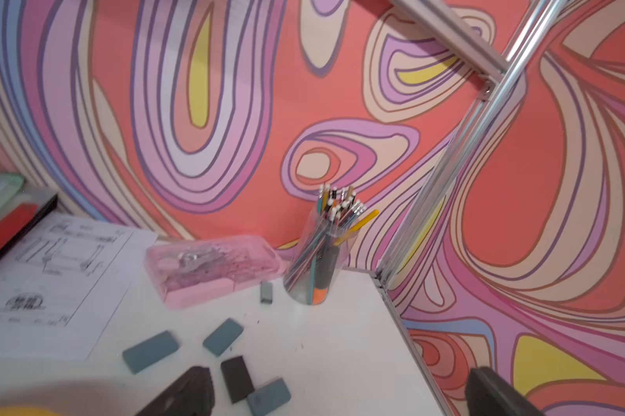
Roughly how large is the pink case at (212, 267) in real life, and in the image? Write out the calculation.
True size ≈ 19.6 cm
Edge pixels: (152, 280), (278, 254)
Size in the image = √((278 − 152)² + (280 − 254)²) = 129 px
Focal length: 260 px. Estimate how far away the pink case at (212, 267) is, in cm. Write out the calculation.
Distance from the camera = focal length × true size ÷ size in the image = 260 × 19.6 ÷ 129 = 39.5 cm
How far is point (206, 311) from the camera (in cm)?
36.1
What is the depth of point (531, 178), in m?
0.440
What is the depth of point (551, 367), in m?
0.371
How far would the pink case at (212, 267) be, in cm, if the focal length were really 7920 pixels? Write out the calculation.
Distance from the camera = focal length × true size ÷ size in the image = 7920 × 19.6 ÷ 129 = 1203.3 cm
